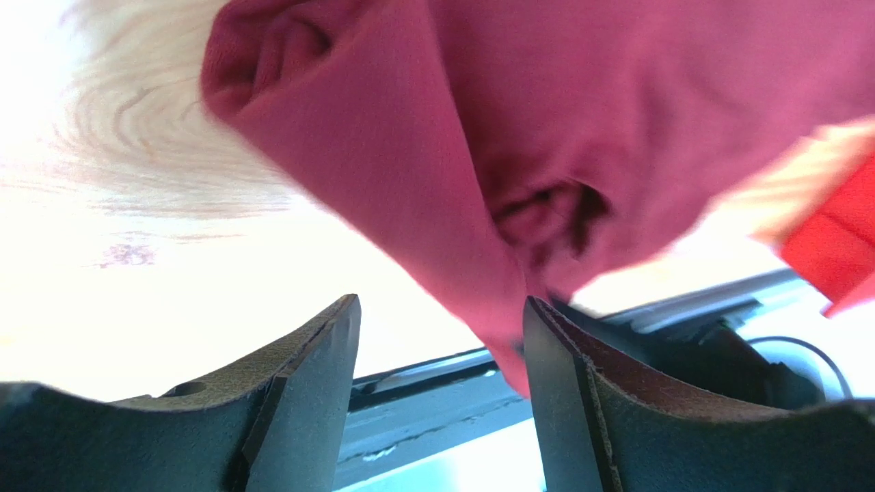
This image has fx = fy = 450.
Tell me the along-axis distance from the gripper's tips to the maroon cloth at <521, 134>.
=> 7.4 cm
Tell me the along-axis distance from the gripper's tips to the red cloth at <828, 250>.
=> 17.3 cm
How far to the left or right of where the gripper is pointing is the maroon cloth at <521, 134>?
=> Right: 3.2 cm
